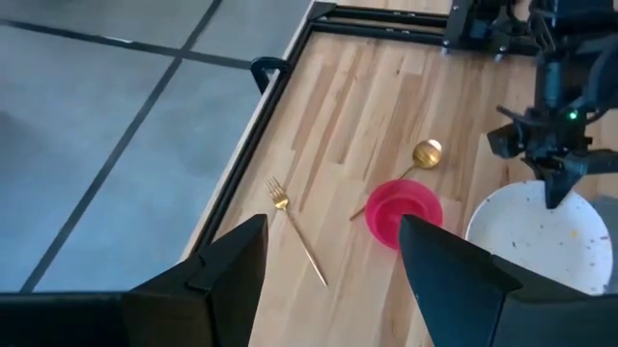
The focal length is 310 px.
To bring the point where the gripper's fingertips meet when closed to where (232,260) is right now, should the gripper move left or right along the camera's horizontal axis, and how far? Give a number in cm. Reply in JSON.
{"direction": "left", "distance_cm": 2.8}

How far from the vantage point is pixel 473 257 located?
73 millimetres

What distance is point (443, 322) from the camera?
80 mm

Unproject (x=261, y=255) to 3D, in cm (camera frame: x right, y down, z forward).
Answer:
(-1.5, 2.4, 9.5)

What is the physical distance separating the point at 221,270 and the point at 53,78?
10.195 feet

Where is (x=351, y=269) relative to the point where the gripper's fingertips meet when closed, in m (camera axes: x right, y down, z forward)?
(0.057, 0.135, 0.409)

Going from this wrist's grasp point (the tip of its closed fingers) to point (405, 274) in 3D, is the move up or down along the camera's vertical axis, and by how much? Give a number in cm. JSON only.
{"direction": "down", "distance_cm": 13.8}

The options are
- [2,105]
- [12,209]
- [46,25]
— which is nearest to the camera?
[12,209]

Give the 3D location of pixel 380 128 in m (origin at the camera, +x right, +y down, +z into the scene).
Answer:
(0.139, -0.096, 0.627)

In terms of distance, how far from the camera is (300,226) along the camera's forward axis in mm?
566

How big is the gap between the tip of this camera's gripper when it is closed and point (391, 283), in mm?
434

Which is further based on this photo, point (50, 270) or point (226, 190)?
point (50, 270)

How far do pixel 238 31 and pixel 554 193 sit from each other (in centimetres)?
230.3

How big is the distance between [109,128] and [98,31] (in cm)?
112.2

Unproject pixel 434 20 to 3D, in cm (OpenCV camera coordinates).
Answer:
(27.8, -35.4, 70.4)

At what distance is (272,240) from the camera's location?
1.847 ft

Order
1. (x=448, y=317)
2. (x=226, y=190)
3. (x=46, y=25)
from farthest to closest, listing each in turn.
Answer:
(x=46, y=25)
(x=226, y=190)
(x=448, y=317)

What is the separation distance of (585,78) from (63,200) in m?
2.319

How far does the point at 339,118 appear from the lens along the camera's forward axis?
25.84 inches

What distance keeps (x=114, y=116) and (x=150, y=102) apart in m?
0.256

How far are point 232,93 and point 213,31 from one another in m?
0.672

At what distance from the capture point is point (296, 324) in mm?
496

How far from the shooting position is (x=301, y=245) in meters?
0.550

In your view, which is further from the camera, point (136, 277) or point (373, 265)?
point (136, 277)

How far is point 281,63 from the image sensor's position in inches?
27.69

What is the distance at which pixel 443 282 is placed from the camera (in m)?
0.079
